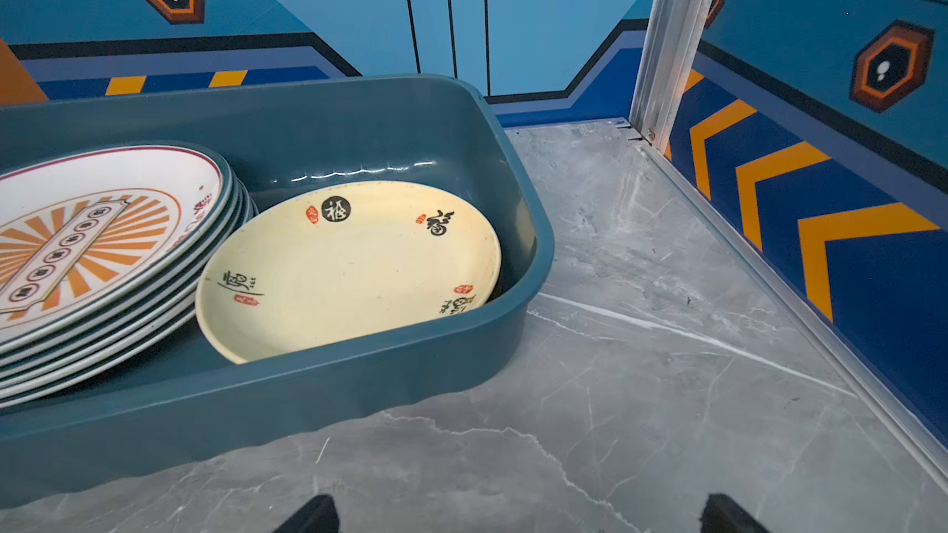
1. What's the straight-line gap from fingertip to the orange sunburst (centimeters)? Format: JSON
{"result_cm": 27.9}
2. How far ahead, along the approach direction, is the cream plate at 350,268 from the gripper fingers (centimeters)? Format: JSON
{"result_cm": 15.0}
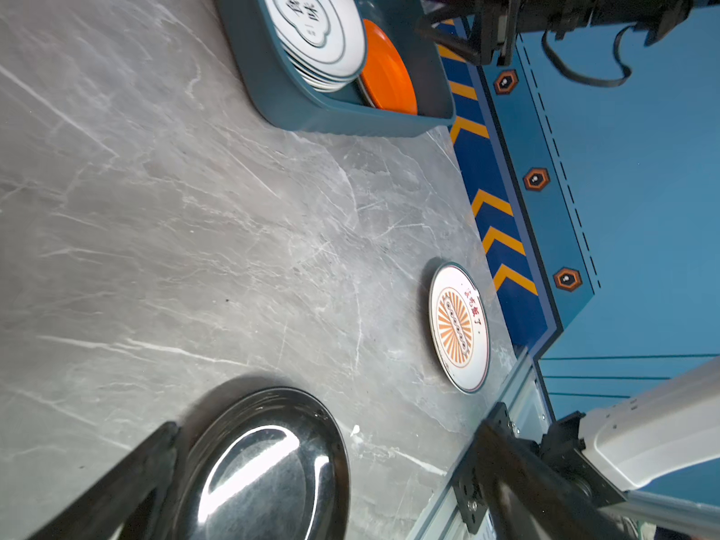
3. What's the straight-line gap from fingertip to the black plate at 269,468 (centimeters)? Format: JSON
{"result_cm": 17.5}
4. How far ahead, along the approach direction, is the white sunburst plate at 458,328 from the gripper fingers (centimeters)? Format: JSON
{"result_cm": 31.4}
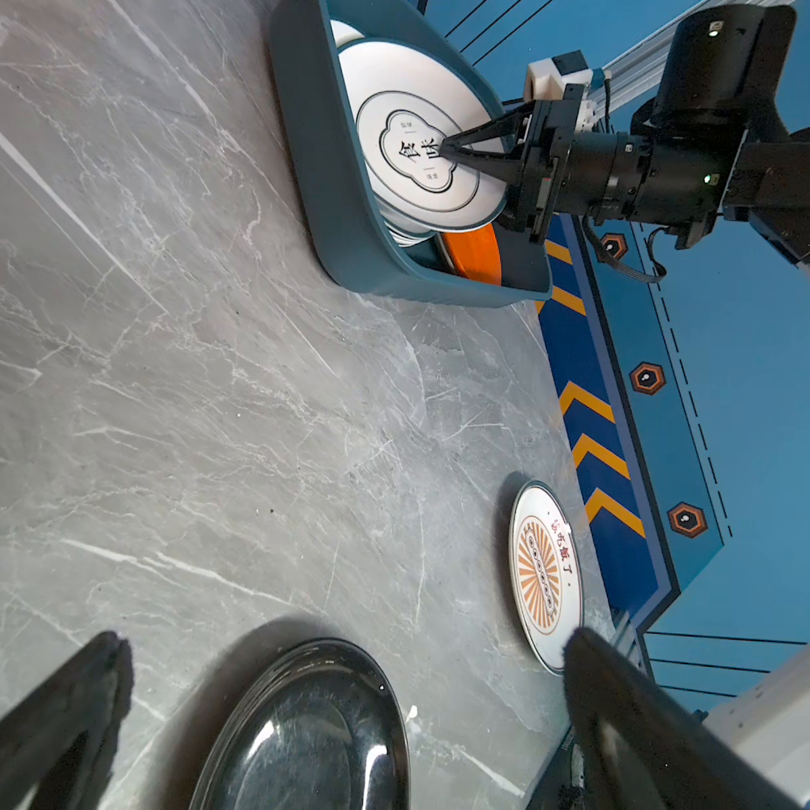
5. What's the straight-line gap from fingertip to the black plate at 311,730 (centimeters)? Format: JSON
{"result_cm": 19.6}
